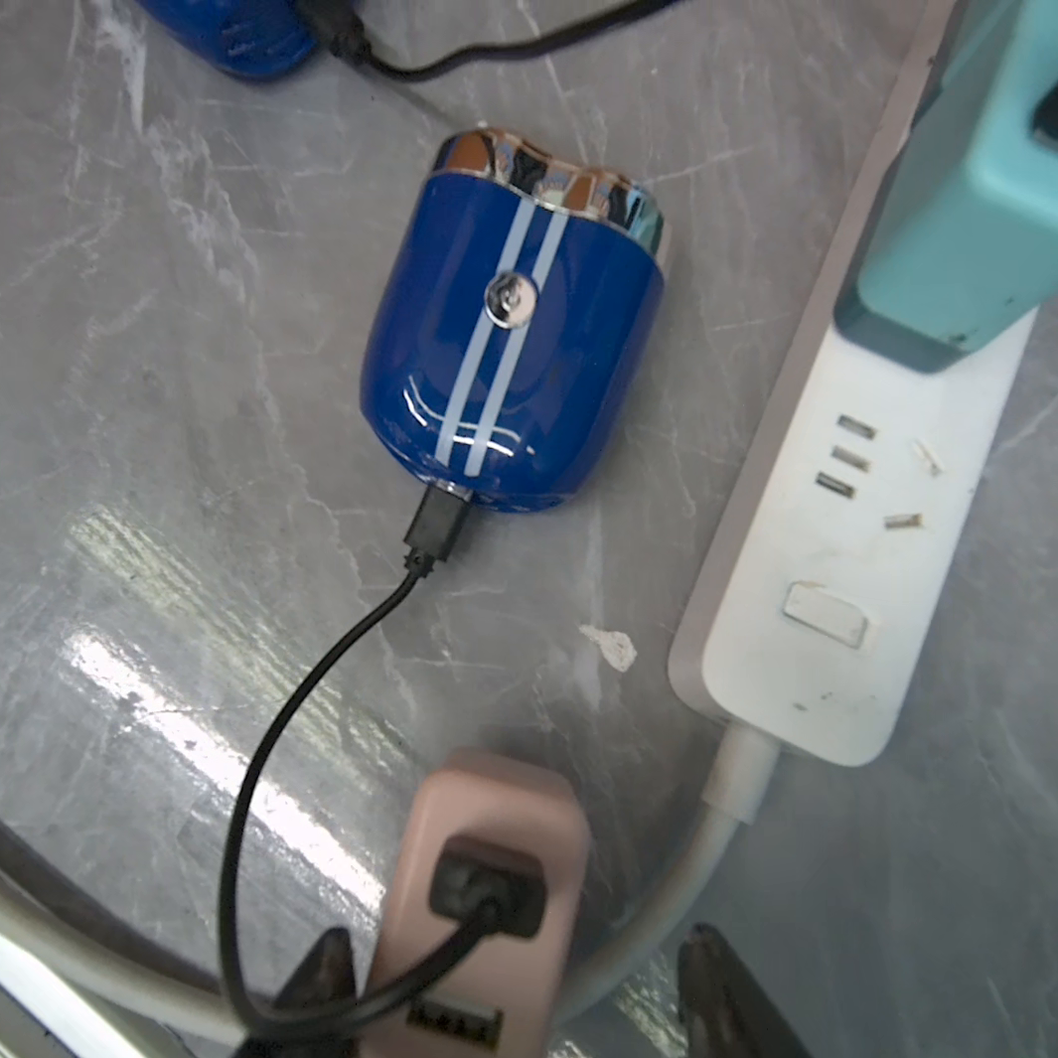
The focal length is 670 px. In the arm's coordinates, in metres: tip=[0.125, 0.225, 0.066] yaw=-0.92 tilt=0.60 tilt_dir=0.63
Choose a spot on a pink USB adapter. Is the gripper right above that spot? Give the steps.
Pink USB adapter: pixel (515, 979)
Going straight down, the gripper lands at: (524, 964)
Gap right in the image ≈ -0.001 m
Gap up in the image ≈ -0.002 m
Image right, in the arm's axes = (cos(yaw), sin(yaw)) = (cos(-0.92), sin(-0.92)) = (0.606, -0.796)
Image up, in the arm's axes = (-sin(yaw), cos(yaw)) = (0.796, 0.606)
Move = gap right · image right + gap up · image up = -0.001 · (0.606, -0.796) + (-0.002) · (0.796, 0.606) = (-0.002, 0.000) m
Target = tip + move = (0.125, 0.225) + (-0.002, 0.000) = (0.123, 0.225) m
Distance to move = √((-0.002)² + 0.000²) = 0.002 m
Lined up (within 0.02 m)? 0.002 < 0.02, so yes
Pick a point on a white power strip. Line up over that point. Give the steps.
White power strip: pixel (826, 537)
Going straight down, the gripper lands at: (524, 964)
Gap right in the image ≈ 0.061 m
Gap up in the image ≈ 0.064 m
Image right, in the arm's axes = (cos(yaw), sin(yaw)) = (cos(-0.92), sin(-0.92)) = (0.606, -0.796)
Image up, in the arm's axes = (-sin(yaw), cos(yaw)) = (0.796, 0.606)
Move = gap right · image right + gap up · image up = 0.061 · (0.606, -0.796) + 0.064 · (0.796, 0.606) = (0.088, -0.010) m
Target = tip + move = (0.125, 0.225) + (0.088, -0.010) = (0.213, 0.215) m
Distance to move = √(0.088² + (-0.010)²) = 0.089 m
Lined up before the move (within 0.02 m)? 0.089 ≥ 0.02, so no
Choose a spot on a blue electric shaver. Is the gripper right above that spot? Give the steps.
Blue electric shaver: pixel (511, 331)
Going straight down, the gripper lands at: (524, 964)
Gap right in the image ≈ -0.004 m
Gap up in the image ≈ 0.101 m
Image right, in the arm's axes = (cos(yaw), sin(yaw)) = (cos(-0.92), sin(-0.92)) = (0.606, -0.796)
Image up, in the arm's axes = (-sin(yaw), cos(yaw)) = (0.796, 0.606)
Move = gap right · image right + gap up · image up = -0.004 · (0.606, -0.796) + 0.101 · (0.796, 0.606) = (0.078, 0.064) m
Target = tip + move = (0.125, 0.225) + (0.078, 0.064) = (0.203, 0.289) m
Distance to move = √(0.078² + 0.064²) = 0.101 m
Lined up (within 0.02 m)? 0.101 ≥ 0.02, so no
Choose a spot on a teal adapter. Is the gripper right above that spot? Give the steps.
Teal adapter: pixel (1002, 208)
Going straight down, the gripper lands at: (524, 964)
Gap right in the image ≈ 0.070 m
Gap up in the image ≈ 0.101 m
Image right, in the arm's axes = (cos(yaw), sin(yaw)) = (cos(-0.92), sin(-0.92)) = (0.606, -0.796)
Image up, in the arm's axes = (-sin(yaw), cos(yaw)) = (0.796, 0.606)
Move = gap right · image right + gap up · image up = 0.070 · (0.606, -0.796) + 0.101 · (0.796, 0.606) = (0.123, 0.005) m
Target = tip + move = (0.125, 0.225) + (0.123, 0.005) = (0.248, 0.230) m
Distance to move = √(0.123² + 0.005²) = 0.123 m
Lined up (within 0.02 m)? 0.123 ≥ 0.02, so no
